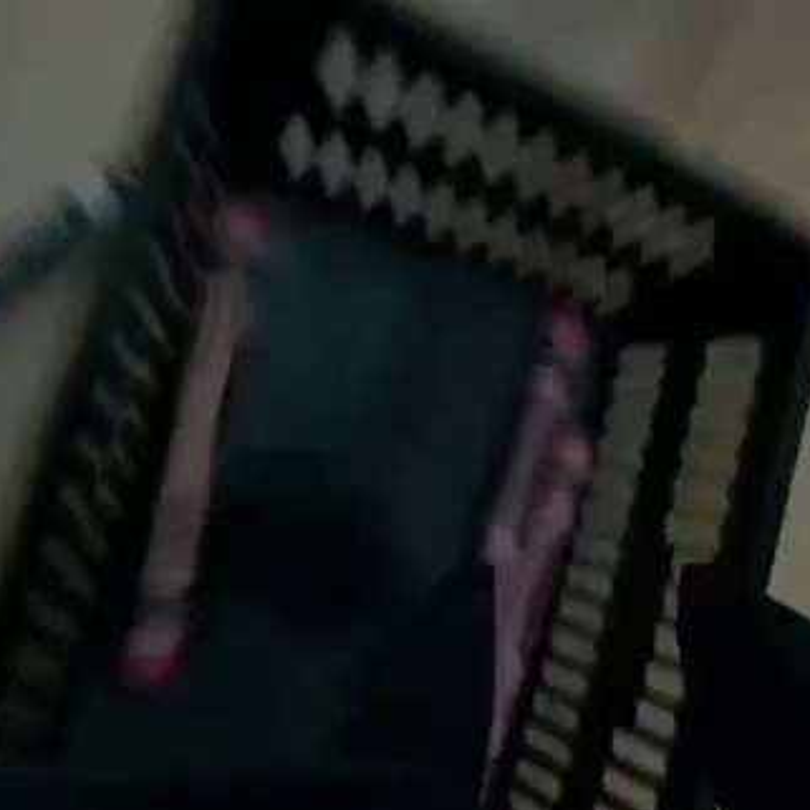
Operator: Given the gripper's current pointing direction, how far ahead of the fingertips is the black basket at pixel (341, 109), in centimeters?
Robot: 4.4 cm
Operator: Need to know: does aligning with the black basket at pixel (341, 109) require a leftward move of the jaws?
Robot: yes
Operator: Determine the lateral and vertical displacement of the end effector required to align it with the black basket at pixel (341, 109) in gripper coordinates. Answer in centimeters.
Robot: left: 3.8 cm, then up: 6.4 cm
